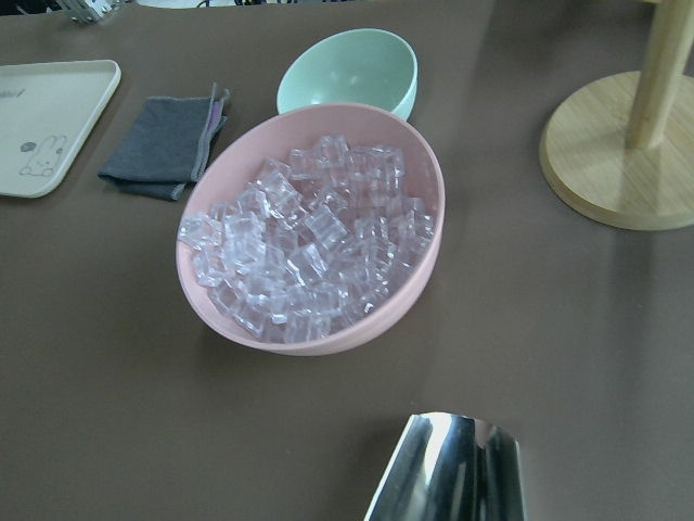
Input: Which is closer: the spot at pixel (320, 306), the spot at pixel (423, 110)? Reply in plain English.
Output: I'd say the spot at pixel (320, 306).
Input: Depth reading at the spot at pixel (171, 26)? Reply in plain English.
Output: Its depth is about 692 millimetres.
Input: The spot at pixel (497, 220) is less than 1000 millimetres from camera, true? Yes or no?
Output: yes
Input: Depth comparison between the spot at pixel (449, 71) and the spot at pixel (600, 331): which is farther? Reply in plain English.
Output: the spot at pixel (449, 71)
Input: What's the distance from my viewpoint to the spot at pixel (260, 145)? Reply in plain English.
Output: Around 433 millimetres.
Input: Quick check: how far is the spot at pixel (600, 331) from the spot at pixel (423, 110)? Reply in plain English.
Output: Approximately 260 millimetres.
